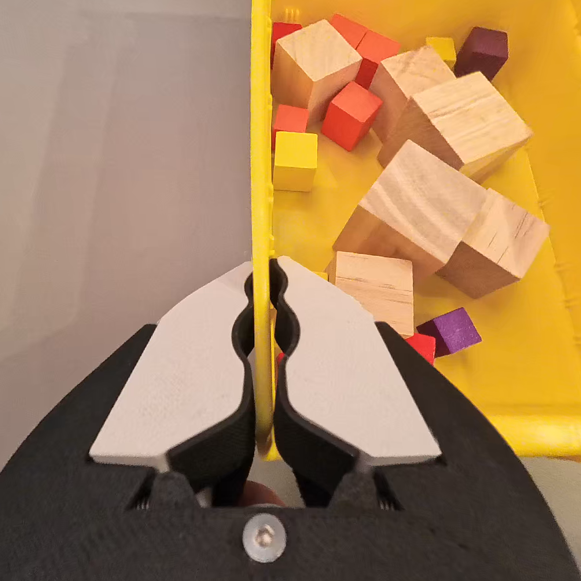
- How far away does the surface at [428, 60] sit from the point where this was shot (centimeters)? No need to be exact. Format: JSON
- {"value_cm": 23}
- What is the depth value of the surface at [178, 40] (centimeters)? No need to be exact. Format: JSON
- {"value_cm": 26}
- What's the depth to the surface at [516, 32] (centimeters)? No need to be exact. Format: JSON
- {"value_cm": 27}
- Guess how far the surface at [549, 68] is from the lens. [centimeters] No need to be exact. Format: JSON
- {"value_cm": 25}
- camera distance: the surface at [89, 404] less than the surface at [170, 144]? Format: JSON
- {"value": true}
